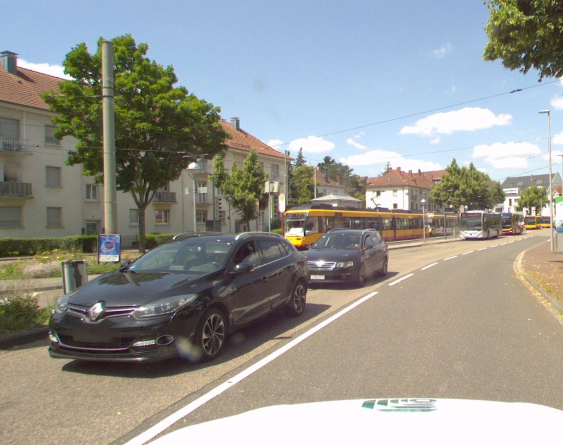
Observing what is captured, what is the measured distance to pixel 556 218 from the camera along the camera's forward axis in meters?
21.8

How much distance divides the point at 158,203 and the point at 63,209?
7.95 m

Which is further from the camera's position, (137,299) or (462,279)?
(462,279)

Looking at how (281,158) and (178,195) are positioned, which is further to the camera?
(281,158)

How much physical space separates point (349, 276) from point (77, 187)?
3230cm

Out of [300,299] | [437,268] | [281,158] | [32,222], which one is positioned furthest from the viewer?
[281,158]

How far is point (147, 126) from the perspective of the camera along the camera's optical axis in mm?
26421

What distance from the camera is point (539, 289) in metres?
9.61

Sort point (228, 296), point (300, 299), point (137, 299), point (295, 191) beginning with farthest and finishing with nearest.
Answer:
point (295, 191) → point (300, 299) → point (228, 296) → point (137, 299)

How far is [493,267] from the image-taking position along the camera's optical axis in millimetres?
15907

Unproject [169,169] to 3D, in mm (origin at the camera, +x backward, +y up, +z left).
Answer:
(-29515, 3046, 6133)

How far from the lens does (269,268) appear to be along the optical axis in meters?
7.22

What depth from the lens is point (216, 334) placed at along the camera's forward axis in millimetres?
5911

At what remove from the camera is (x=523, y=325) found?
21.0 ft

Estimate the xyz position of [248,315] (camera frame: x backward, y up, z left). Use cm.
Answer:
(-661, -126, 38)

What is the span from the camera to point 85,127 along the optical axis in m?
26.4

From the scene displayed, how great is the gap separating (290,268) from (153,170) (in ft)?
73.3

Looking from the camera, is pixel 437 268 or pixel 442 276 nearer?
pixel 442 276

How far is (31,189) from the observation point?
3676 centimetres

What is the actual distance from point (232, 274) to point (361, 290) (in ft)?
17.9

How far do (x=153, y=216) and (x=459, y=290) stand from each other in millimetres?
37305

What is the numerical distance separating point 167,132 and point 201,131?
1.73 meters

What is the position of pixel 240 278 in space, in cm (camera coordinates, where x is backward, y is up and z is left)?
(-649, -74, 47)
